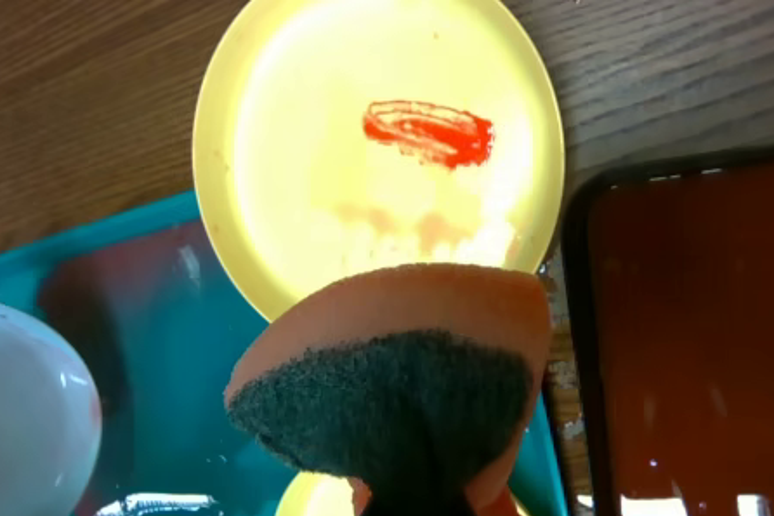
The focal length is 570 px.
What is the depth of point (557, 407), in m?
0.292
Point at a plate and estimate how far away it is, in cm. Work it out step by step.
Position in the image: (380, 138)
Opposite edges: (194, 172), (556, 105)
Apparent size = √((556 - 194)² + (172 - 105)²) = 368 px
True size ≈ 18.3 cm
Depth = focal length × true size / apparent size = 570 × 18.3 / 368 = 28.3 cm
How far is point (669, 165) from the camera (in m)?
0.246
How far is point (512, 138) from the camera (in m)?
0.252
